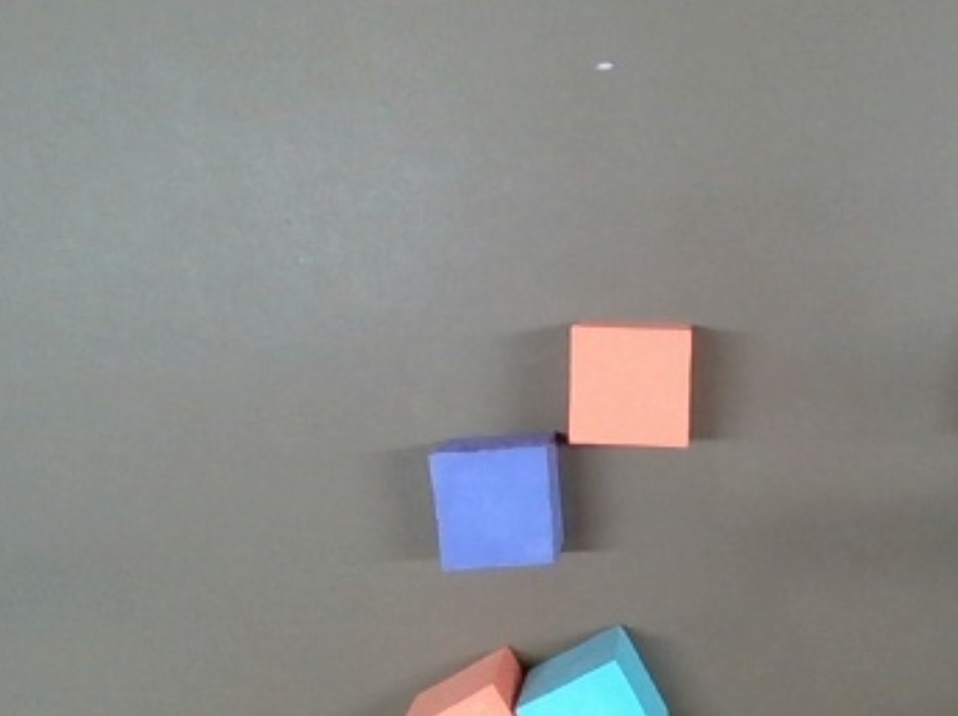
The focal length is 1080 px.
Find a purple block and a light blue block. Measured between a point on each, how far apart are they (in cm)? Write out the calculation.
Purple block: at (498, 489), depth ≈ 55.1 cm
Light blue block: at (590, 703), depth ≈ 56.3 cm
Difference across the image ≈ 12.2 cm
Depth difference = 56.3 - 55.1 = 1.2 cm
Total distance = sqrt(difference across the image^2 + depth difference^2) = sqrt(12.2^2 + 1.2^2) = 12.3 cm
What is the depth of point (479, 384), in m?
0.602
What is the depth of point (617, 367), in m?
0.538
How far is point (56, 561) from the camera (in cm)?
62.0
